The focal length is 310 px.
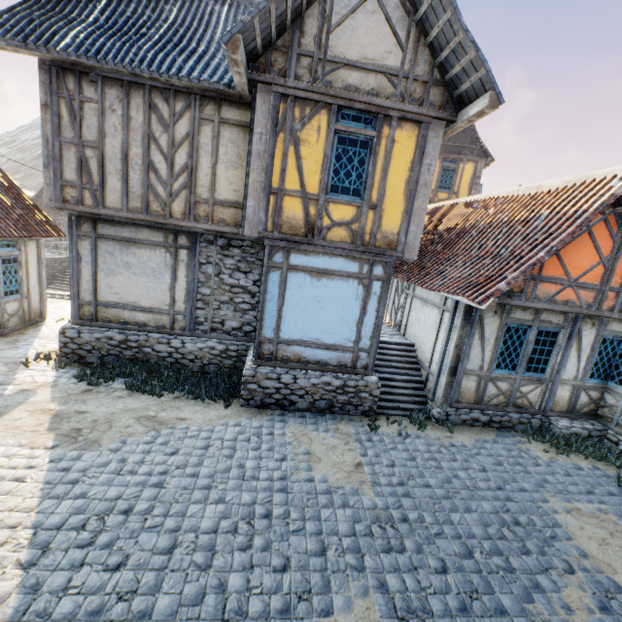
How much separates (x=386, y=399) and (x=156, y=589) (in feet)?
20.1

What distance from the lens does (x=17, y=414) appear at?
6102mm

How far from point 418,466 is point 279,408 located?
10.8 ft

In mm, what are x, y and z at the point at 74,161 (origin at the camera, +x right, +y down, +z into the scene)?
(-5335, -3363, 7012)

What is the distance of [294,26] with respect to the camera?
19.7 feet

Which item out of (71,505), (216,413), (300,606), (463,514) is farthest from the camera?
(216,413)

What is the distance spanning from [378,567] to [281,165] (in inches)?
282

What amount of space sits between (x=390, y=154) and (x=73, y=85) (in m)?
6.97

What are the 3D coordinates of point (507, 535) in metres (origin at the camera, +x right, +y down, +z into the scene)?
(3.15, 3.58, 4.97)

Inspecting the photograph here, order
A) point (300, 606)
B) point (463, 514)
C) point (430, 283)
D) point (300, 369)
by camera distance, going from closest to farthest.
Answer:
point (300, 606) < point (463, 514) < point (300, 369) < point (430, 283)

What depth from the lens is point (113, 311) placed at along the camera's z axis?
8430 mm

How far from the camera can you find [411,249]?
733 cm

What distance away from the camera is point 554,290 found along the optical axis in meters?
7.05

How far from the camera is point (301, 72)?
20.4 ft

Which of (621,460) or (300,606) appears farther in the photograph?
(621,460)

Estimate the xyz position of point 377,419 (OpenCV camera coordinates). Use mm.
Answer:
(1620, 2636, 7566)

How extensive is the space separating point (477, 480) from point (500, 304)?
401 cm

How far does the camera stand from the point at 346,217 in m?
7.02

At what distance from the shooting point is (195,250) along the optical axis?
825cm

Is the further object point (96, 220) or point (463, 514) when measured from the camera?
point (96, 220)

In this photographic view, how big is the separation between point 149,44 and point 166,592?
32.6ft

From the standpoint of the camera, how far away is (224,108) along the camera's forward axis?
7055mm

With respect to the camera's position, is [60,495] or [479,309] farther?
[479,309]
